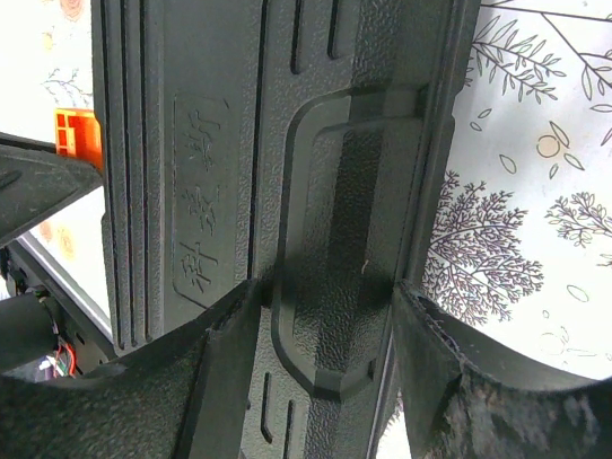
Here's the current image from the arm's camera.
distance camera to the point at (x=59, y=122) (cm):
21.7
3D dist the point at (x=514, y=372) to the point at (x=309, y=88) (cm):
8.5
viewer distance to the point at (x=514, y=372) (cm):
6.9
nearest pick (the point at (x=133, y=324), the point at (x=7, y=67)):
point at (x=133, y=324)
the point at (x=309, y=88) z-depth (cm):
11.8
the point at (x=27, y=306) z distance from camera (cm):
40.4
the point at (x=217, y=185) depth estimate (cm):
15.3
